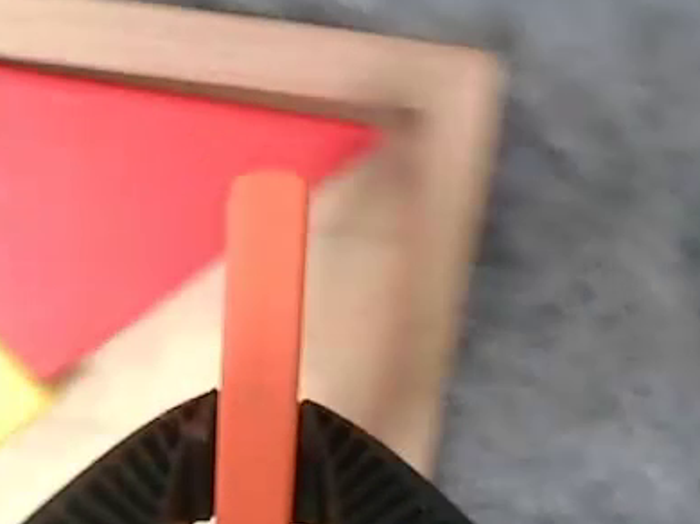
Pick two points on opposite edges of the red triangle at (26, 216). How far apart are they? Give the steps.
Physical size ≈ 4.3 cm
Endpoints: (5, 346), (50, 72)
Size in the image = √((50 - 5)² + (346 - 72)²) = 278 px
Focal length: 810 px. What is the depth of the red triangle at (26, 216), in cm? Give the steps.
Distance = focal length · physical size / size in the image = 810 · 4.3 / 278 = 12.5 cm
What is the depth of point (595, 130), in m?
0.13
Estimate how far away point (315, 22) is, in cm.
12.5
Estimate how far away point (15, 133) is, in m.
0.12
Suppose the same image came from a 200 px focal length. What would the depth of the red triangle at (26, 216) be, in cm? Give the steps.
Distance = focal length · physical size / size in the image = 200 · 4.3 / 278 = 3.1 cm
